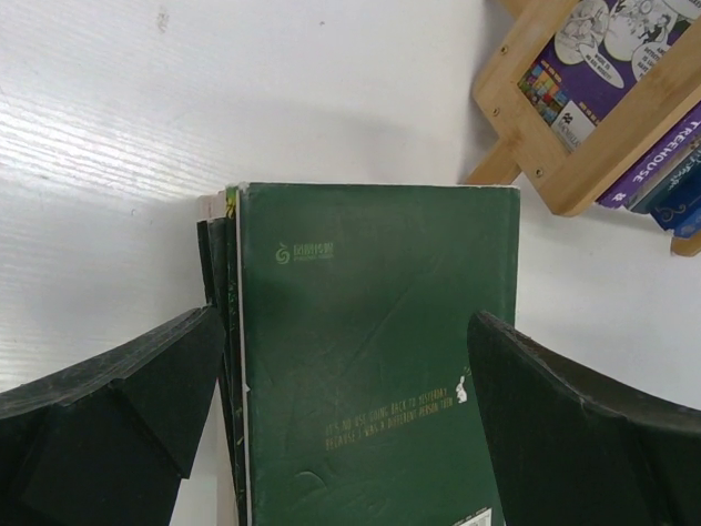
> If a detector's box for the top green book at (373, 262) landed squarely on the purple book at (696, 121), is the box displaced to the right or left of where it belongs?
right
> If you flipped this picture across its vertical axis, on which side of the purple book at (696, 121) would the top green book at (373, 262) be: right or left?
right
